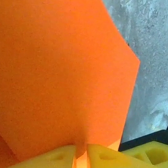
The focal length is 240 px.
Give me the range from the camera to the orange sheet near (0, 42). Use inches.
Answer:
It's 2.5 in away.
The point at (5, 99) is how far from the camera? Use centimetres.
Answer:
7.0 cm from the camera.
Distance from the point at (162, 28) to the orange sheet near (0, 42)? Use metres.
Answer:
Around 0.136 m, point to point.
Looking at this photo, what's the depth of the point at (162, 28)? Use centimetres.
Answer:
I'd estimate 17.1 cm.
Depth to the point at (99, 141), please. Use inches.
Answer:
That's 3.9 in.
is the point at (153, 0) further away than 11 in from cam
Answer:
No
